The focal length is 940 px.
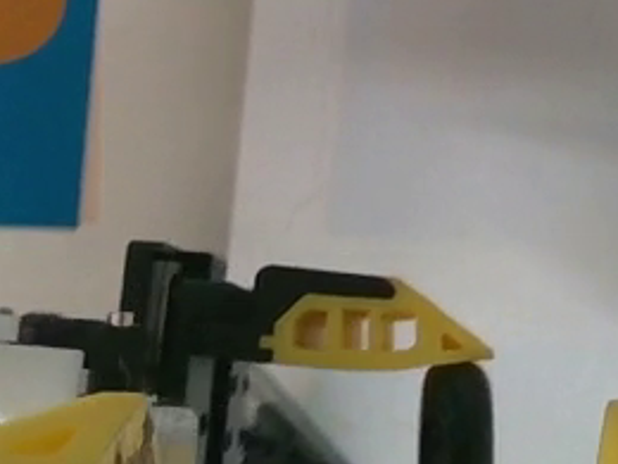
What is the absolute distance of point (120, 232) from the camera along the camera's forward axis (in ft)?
2.957

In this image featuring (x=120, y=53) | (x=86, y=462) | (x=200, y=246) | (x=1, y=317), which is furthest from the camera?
(x=200, y=246)

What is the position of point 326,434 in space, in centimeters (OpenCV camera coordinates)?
(1.3, 13.3, 65.1)

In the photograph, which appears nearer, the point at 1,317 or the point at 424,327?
the point at 1,317

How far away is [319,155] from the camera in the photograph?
674 mm

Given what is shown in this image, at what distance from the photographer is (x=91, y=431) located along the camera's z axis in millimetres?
84

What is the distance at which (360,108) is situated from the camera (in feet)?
2.006

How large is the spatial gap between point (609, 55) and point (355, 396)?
1.000ft

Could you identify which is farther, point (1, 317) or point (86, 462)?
point (1, 317)

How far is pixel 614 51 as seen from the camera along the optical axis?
0.370 m

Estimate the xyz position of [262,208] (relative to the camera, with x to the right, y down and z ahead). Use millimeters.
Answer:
(-38, -21, 793)

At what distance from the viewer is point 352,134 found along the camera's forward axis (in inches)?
24.37

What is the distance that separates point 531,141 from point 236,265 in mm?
463

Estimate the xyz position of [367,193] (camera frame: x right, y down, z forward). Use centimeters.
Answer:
(3.7, -2.5, 59.6)

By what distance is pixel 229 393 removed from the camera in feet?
0.858

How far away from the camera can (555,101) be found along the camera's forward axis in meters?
0.409

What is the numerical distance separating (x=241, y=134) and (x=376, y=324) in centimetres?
67.9

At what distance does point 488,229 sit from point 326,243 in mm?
213

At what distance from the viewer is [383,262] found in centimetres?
57.1

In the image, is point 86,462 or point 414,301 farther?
point 414,301

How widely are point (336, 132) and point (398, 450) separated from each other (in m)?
0.217

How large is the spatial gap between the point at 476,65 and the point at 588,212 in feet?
0.393

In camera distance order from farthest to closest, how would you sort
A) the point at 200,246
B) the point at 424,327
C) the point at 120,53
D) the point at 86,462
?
the point at 200,246, the point at 120,53, the point at 424,327, the point at 86,462
